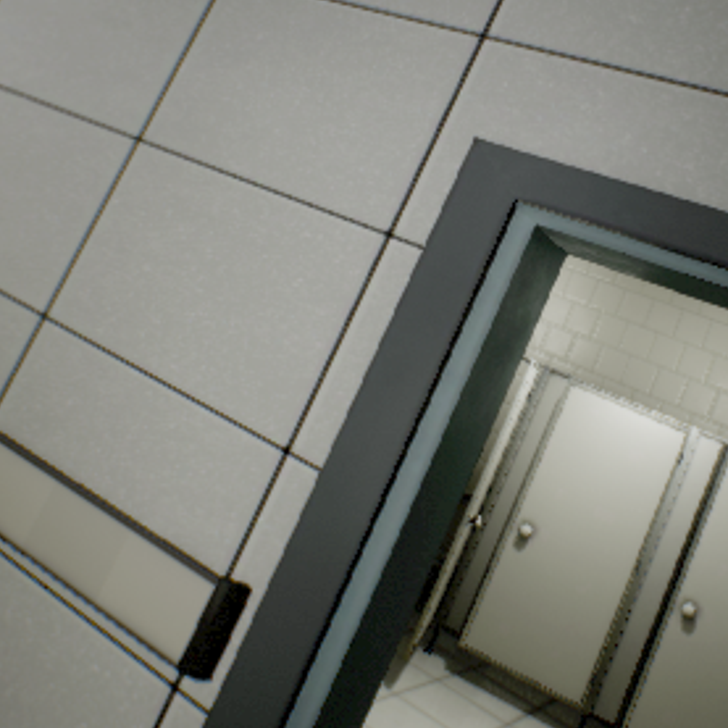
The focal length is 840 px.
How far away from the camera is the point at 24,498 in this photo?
211cm

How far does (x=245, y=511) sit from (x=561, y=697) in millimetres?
3949

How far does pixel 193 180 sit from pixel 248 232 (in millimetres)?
239

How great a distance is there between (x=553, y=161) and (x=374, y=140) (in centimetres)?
45

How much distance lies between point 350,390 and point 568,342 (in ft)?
17.3

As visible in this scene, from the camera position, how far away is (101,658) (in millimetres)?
1963

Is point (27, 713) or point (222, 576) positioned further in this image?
point (27, 713)

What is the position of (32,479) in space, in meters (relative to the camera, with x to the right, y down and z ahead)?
(-0.69, 0.24, 2.11)

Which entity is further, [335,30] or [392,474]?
[335,30]

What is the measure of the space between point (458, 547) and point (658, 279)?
3786 mm

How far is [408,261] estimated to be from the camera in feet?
5.78

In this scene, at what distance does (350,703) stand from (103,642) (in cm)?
55

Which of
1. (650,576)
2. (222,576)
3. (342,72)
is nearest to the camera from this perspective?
(222,576)

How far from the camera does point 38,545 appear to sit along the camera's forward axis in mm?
2057

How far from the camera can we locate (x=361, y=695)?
5.85 ft

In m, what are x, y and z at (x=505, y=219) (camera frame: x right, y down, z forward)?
(0.29, -0.29, 1.63)

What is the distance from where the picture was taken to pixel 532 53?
1.70 metres

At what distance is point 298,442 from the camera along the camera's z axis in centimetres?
182

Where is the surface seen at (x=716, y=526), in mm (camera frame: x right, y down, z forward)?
(2102, 973, 4821)

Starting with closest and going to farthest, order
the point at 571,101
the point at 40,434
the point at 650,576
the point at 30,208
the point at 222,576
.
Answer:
the point at 571,101 → the point at 222,576 → the point at 40,434 → the point at 30,208 → the point at 650,576

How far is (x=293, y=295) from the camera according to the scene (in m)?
1.90

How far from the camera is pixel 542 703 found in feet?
18.1

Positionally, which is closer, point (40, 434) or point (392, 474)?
point (392, 474)
